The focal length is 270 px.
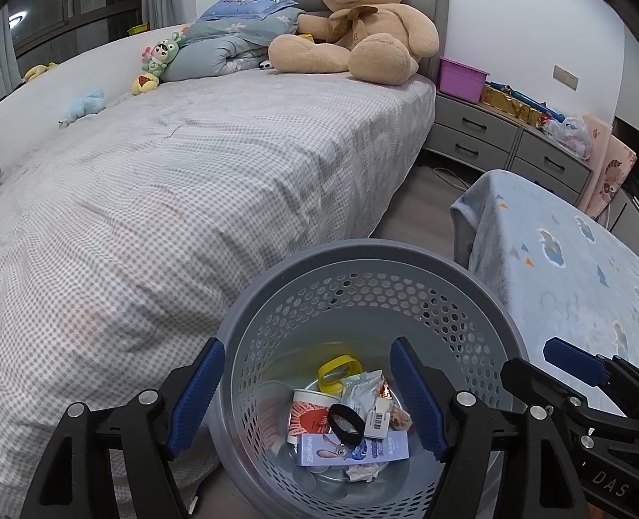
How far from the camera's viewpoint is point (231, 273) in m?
0.267

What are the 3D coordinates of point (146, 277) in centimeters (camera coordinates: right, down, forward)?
(-14.4, 1.3, 19.5)

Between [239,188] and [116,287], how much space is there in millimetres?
161

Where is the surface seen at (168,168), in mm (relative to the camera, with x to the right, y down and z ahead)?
(-182, -115, 284)

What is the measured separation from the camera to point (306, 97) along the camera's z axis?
51.2 cm

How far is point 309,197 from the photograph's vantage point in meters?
0.367

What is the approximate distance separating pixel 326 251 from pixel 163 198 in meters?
0.176

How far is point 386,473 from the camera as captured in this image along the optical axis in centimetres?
27.8

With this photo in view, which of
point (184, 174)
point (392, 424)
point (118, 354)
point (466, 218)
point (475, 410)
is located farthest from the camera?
point (466, 218)

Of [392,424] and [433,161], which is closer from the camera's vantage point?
[392,424]

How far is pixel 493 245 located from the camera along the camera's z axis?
0.349 m

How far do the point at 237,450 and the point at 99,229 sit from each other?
237mm

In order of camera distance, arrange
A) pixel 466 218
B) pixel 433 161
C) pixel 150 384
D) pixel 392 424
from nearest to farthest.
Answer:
pixel 150 384
pixel 392 424
pixel 466 218
pixel 433 161

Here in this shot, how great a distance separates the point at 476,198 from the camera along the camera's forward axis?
52.6 cm

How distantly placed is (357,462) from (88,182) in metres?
0.533

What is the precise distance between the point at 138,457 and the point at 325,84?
818mm

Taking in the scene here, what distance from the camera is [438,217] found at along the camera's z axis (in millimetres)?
1062

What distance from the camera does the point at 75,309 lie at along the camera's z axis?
14.9 cm

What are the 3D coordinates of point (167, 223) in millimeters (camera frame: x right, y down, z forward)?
(-140, -36, 225)

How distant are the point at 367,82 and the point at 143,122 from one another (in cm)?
67.3

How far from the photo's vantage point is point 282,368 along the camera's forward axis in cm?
30.0

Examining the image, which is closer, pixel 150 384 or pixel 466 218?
pixel 150 384
